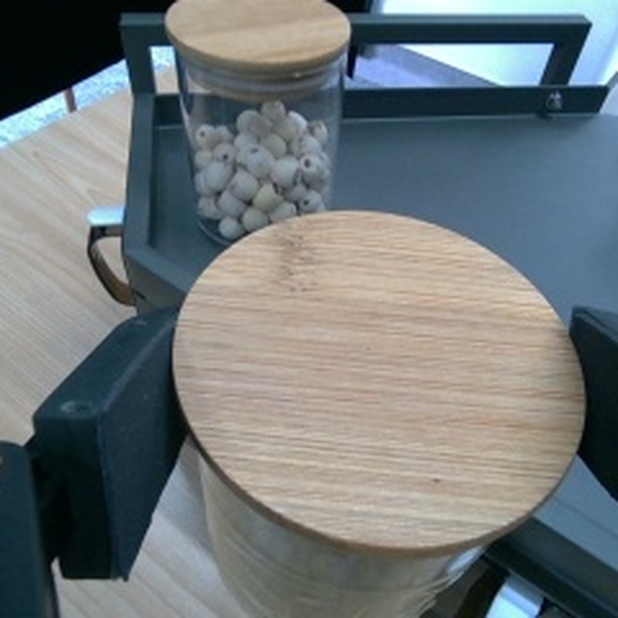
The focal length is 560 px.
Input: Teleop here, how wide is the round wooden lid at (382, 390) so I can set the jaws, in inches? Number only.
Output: 2.4
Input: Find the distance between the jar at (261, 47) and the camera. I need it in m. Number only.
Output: 0.188
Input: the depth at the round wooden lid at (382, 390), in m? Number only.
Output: 0.080
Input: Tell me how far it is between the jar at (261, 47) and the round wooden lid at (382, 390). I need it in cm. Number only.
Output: 15.0
